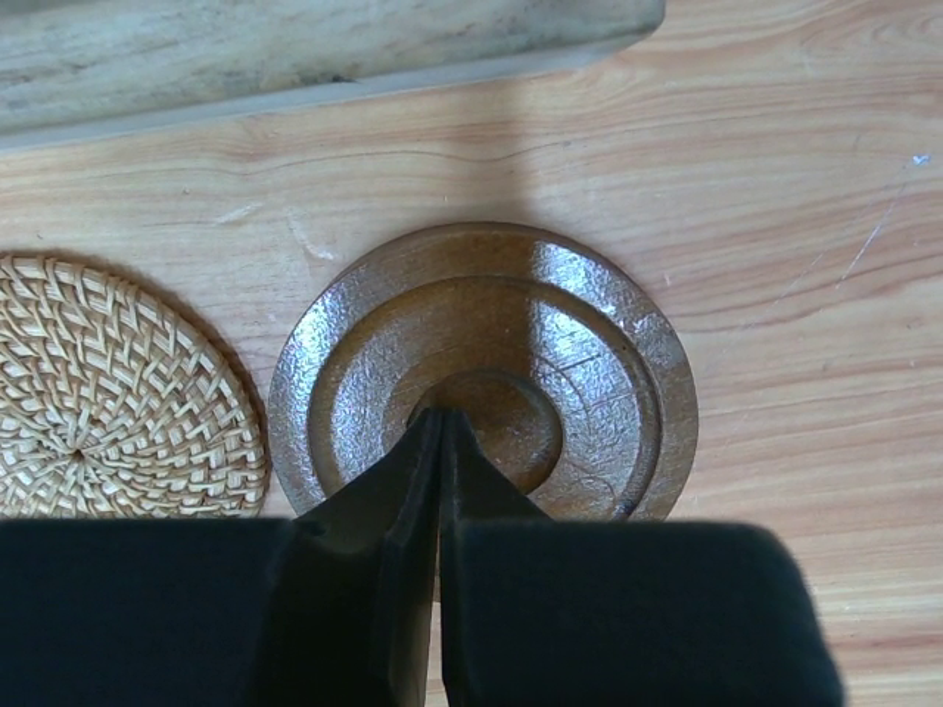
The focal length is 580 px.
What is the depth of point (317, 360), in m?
0.145
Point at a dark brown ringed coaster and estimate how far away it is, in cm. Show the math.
Position in the image: (503, 323)
Edges: (277, 364), (690, 374)
Apparent span = √((690 - 277)² + (374 - 364)²) = 413 px
Real span ≈ 10.4 cm
Depth = focal length · real span / apparent span = 580 · 10.4 / 413 = 14.6 cm
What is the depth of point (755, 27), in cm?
11.9
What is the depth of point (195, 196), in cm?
13.5
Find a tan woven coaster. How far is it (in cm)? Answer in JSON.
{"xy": [128, 420], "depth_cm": 15.1}
